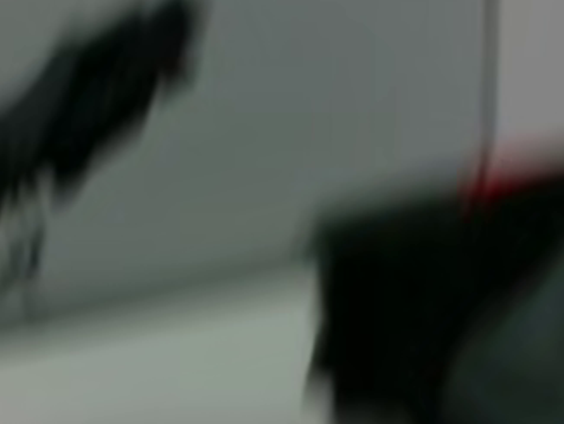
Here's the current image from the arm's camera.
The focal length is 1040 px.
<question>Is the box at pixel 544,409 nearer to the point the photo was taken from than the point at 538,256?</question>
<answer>Yes.</answer>
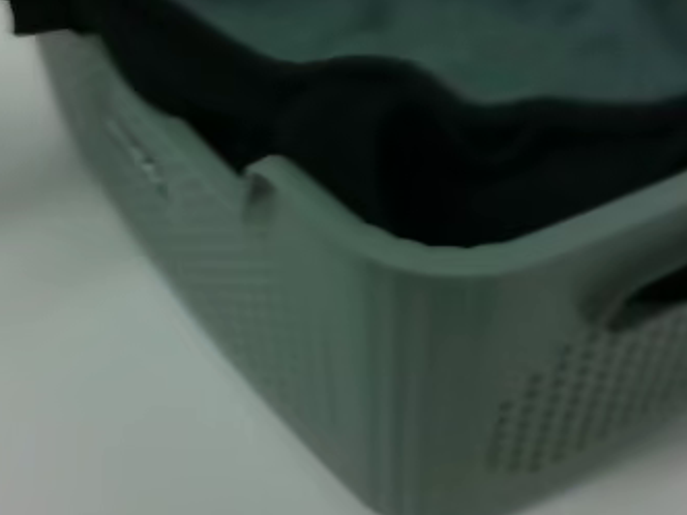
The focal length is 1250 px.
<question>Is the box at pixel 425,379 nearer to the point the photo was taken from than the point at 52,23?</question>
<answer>Yes.</answer>
